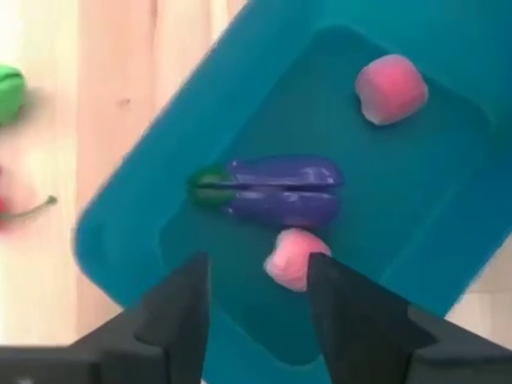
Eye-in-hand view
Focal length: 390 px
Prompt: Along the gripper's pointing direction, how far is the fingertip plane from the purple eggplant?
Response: about 7.7 centimeters

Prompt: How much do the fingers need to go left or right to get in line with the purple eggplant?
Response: right 1.8 centimeters

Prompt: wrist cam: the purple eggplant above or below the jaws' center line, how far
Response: up 0.3 centimeters

